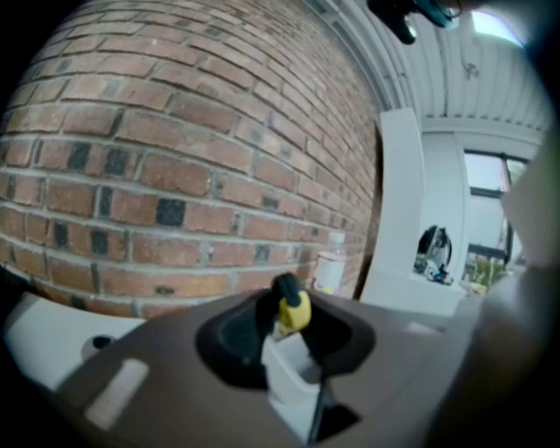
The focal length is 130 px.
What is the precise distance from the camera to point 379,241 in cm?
68.9

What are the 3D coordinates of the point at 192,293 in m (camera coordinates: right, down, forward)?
(-0.155, 0.119, 0.189)

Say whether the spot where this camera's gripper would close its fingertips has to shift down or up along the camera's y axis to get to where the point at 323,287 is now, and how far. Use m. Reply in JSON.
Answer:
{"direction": "down", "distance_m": 0.094}

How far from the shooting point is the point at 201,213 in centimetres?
19.0

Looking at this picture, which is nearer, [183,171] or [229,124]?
[183,171]

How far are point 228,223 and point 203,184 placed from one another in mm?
78

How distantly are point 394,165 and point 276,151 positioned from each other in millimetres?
847

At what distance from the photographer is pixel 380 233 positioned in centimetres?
69.0

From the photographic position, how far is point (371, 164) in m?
0.68

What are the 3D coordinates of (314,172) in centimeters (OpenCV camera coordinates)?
(9.2, -14.6, 34.5)

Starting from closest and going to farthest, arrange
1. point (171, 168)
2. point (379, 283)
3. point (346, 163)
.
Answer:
point (171, 168), point (346, 163), point (379, 283)

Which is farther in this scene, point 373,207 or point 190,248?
point 373,207

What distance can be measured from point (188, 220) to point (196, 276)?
0.10m

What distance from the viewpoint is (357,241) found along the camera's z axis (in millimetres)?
640

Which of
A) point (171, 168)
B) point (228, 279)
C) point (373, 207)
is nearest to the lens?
point (171, 168)

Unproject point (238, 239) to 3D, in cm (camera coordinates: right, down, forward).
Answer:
(-7.9, 2.6, 23.6)

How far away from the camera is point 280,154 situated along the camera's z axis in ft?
0.88

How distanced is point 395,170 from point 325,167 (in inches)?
25.65

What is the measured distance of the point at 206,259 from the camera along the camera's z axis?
0.20 meters

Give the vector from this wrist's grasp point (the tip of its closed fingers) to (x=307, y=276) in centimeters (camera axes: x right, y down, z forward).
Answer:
(7.3, 10.7, 27.8)

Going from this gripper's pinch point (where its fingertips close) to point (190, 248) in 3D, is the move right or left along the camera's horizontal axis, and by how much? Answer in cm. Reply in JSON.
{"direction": "left", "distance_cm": 15.3}

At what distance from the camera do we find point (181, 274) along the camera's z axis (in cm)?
17.7

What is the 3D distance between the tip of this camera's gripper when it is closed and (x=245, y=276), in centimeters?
17.3

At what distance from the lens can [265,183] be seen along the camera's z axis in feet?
0.84

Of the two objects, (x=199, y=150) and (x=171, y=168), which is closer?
(x=171, y=168)

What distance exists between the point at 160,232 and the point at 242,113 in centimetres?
25.0

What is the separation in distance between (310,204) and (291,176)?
0.10 meters
